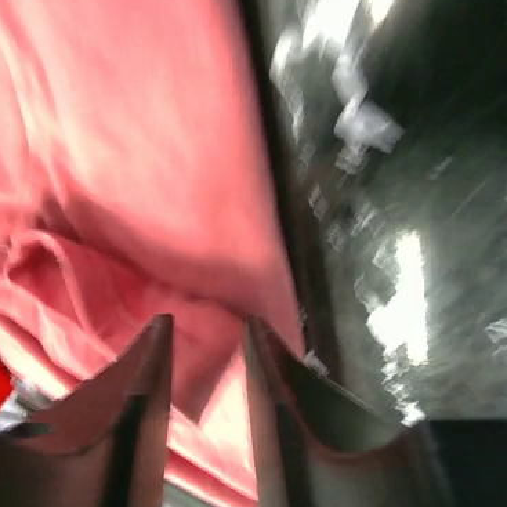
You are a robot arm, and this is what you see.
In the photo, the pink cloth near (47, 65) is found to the left of the gripper.
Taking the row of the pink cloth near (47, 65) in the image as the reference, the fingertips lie below it.
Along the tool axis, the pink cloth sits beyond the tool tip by 60 mm.
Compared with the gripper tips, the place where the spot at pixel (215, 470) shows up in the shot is lower.
